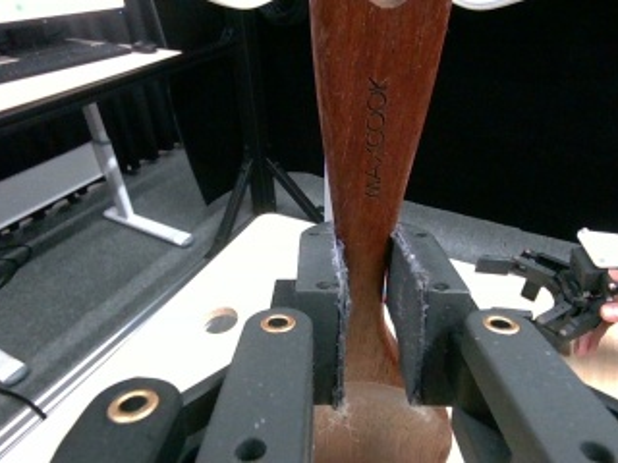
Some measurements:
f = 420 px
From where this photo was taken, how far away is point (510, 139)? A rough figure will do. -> 1.3 m
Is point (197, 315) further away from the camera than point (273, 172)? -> no
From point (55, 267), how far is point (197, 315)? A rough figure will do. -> 1.5 m
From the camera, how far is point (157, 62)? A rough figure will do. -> 1.3 m
